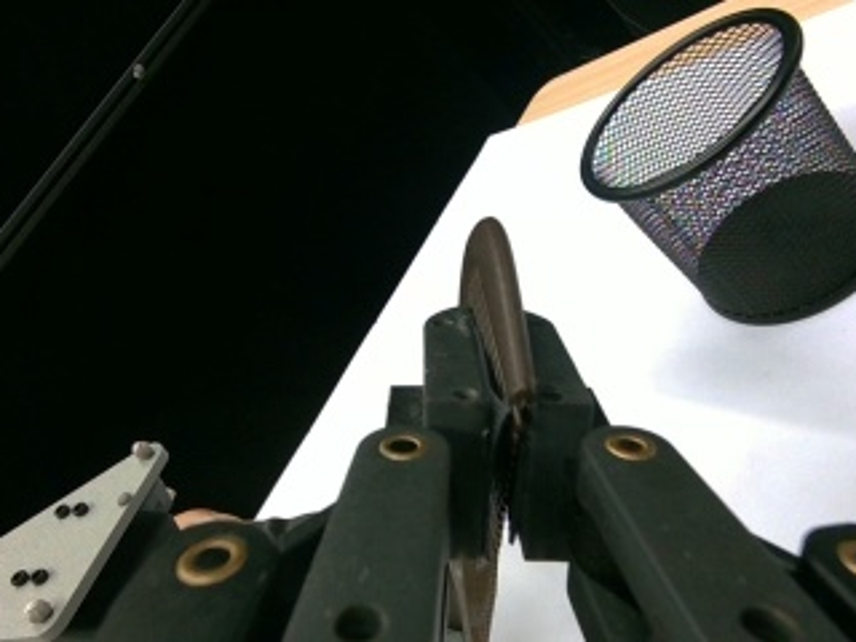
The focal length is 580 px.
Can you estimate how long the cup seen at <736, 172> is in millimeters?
126 millimeters
